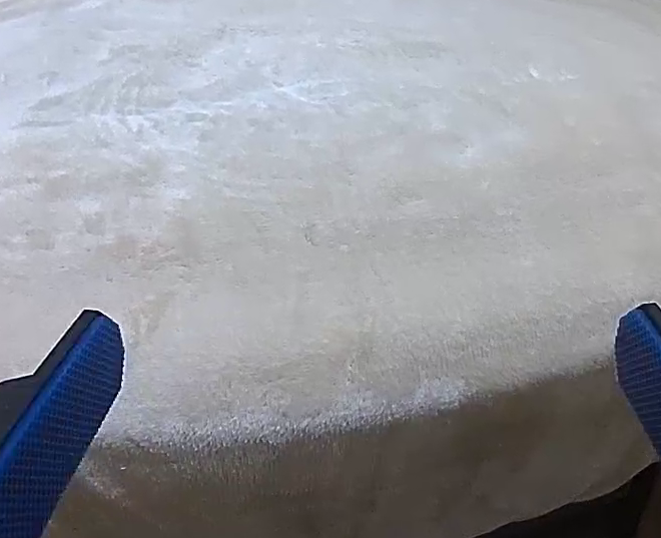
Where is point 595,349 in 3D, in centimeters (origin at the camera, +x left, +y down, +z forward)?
(-13.2, 4.5, 29.3)

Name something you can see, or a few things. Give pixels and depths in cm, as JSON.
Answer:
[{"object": "cream plush cover", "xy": [220, 160], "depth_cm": 33.2}]

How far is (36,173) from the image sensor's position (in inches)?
11.70

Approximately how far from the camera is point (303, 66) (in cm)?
46.1

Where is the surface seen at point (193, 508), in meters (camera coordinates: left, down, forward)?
(0.060, 0.107, 0.255)

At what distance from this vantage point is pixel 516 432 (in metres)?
0.297

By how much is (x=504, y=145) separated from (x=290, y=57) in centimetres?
19.9

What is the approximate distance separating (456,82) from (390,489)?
30.8 centimetres

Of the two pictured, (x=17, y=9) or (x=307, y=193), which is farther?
(x=17, y=9)

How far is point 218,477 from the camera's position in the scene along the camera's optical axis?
249 millimetres

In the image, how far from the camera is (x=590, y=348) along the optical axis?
29.2 cm

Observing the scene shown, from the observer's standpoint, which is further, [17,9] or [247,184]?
[17,9]

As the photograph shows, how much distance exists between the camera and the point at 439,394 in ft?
0.885

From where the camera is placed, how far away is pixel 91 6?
54.0 cm

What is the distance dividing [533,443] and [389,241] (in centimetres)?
13.3

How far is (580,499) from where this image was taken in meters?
0.383

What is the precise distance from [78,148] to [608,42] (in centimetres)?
57.7

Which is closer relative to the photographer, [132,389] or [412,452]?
[132,389]
